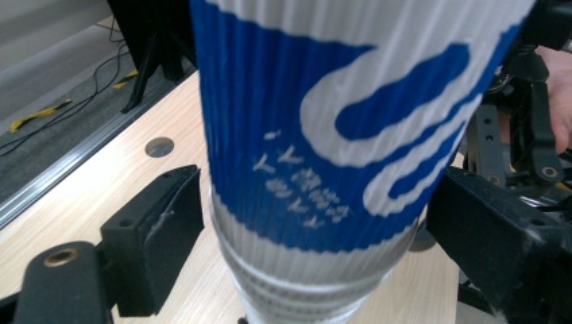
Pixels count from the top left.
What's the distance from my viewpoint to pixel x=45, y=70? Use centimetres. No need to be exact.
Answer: About 165 centimetres.
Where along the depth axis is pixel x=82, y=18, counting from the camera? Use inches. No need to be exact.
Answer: Roughly 58 inches from the viewpoint.
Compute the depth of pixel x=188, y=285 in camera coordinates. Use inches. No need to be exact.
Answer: 15 inches from the camera.
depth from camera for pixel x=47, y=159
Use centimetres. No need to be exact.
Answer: 127 centimetres or so.
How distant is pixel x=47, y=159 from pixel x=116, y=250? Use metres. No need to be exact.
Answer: They're about 1.57 metres apart.
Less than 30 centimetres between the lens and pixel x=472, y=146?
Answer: Yep.
